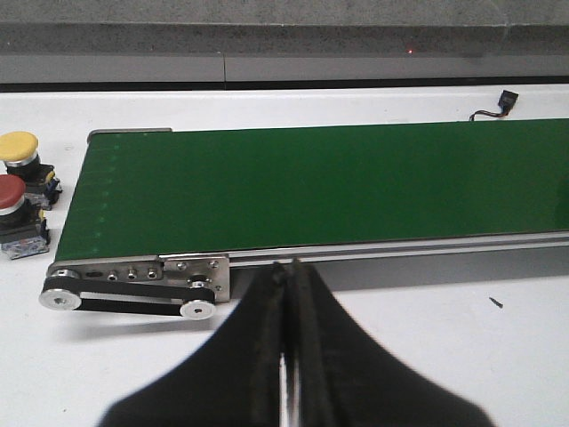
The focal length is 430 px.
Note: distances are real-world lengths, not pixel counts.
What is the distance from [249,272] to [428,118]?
0.338m

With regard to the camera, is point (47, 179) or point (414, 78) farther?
point (414, 78)

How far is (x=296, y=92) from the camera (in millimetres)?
610

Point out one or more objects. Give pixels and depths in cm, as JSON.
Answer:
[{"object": "white table", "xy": [444, 338], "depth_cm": 37.2}, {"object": "red button", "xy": [16, 216], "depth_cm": 37.2}]

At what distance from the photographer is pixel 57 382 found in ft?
1.083

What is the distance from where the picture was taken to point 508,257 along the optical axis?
436mm

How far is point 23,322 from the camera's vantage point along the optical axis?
361 mm

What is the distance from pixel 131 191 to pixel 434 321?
28.6cm

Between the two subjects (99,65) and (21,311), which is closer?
(21,311)

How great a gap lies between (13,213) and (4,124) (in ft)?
0.716

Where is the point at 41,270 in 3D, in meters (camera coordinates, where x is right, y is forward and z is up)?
(-0.220, 0.397, -0.070)

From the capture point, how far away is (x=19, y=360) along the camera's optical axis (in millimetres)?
339

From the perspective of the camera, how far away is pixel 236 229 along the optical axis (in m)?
0.352

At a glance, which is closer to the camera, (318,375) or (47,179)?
(318,375)

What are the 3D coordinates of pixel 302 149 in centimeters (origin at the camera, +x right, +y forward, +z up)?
(1.7, 42.3, 4.3)

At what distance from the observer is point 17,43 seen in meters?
0.527

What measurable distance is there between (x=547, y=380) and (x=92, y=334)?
369 millimetres

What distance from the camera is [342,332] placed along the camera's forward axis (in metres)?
0.072
